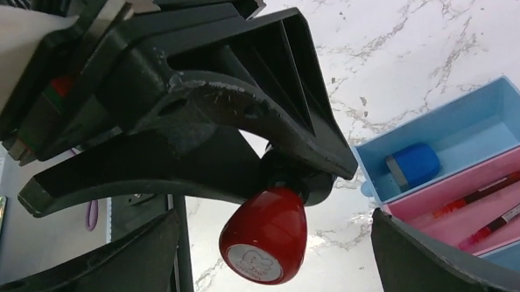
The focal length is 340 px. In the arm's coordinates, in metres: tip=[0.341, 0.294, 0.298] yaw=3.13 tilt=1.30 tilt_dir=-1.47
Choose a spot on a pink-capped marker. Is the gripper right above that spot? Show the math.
Pink-capped marker: at (481, 233)
Going straight down, the gripper lands at: (274, 220)
Gap right in the picture ≈ 0.122 m
Gap up in the picture ≈ 0.040 m, after correcting for the viewing angle (in raw pixels, the point is below the landing spot)
Picture right, in the arm's axes = (cos(yaw), sin(yaw)) = (cos(3.13), sin(3.13)) = (-1.000, 0.012)
Picture up, in the arm's axes = (-sin(yaw), cos(yaw)) = (-0.012, -1.000)
Move = gap right * picture right + gap up * picture up = 0.122 * (-1.000, 0.012) + 0.040 * (-0.012, -1.000) = (-0.122, -0.039) m
Target = tip + move = (0.341, 0.294) + (-0.122, -0.039) = (0.219, 0.255) m
Distance to move = sqrt((-0.122)^2 + (-0.039)^2) = 0.128 m
Lined up (within 0.02 m)? 0.128 >= 0.02, so no
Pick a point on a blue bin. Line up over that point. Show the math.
Blue bin: at (491, 120)
Going straight down, the gripper lands at: (274, 220)
Gap right in the picture ≈ 0.159 m
Gap up in the picture ≈ 0.170 m
Picture right, in the arm's axes = (cos(yaw), sin(yaw)) = (cos(3.13), sin(3.13)) = (-1.000, 0.012)
Picture up, in the arm's axes = (-sin(yaw), cos(yaw)) = (-0.012, -1.000)
Move = gap right * picture right + gap up * picture up = 0.159 * (-1.000, 0.012) + 0.170 * (-0.012, -1.000) = (-0.161, -0.168) m
Target = tip + move = (0.341, 0.294) + (-0.161, -0.168) = (0.180, 0.126) m
Distance to move = sqrt((-0.161)^2 + (-0.168)^2) = 0.233 m
Already lined up (within 0.02 m)? 0.233 >= 0.02, so no
